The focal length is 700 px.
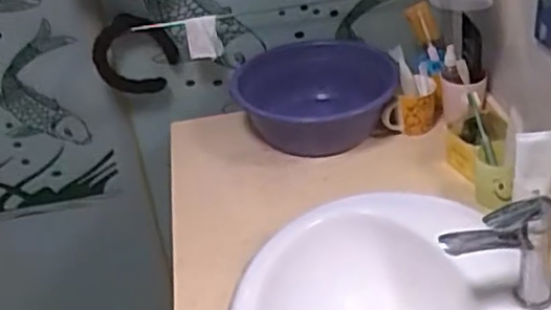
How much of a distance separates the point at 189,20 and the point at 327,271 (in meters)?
0.602

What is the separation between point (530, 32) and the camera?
1132mm

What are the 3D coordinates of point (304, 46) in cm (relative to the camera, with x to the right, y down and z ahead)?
(5.9, -22.2, 141.7)

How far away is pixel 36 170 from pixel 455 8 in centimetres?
99.3

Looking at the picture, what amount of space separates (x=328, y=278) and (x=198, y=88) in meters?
0.578

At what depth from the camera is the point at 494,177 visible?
1108 mm

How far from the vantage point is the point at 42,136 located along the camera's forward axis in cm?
156.5

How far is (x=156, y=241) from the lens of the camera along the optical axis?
1.662 m

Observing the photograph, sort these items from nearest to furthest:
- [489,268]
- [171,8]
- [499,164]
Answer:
[489,268] < [499,164] < [171,8]

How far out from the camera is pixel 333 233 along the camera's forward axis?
43.70 inches

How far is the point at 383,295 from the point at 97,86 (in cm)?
76.6

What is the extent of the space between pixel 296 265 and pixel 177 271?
20.3cm

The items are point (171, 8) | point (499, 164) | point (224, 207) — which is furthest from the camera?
point (171, 8)

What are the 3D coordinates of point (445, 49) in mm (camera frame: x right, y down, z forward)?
(324, -200, 1310)

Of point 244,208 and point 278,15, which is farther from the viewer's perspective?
point 278,15

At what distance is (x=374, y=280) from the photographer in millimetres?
1079

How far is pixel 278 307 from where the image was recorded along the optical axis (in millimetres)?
1073

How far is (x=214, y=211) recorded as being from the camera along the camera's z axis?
1249mm

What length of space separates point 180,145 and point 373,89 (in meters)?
0.410

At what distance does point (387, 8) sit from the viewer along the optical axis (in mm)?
1436

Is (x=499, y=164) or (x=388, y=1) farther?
(x=388, y=1)

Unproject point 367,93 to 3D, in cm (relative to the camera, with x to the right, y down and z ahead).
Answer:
(18.6, -12.4, 140.4)
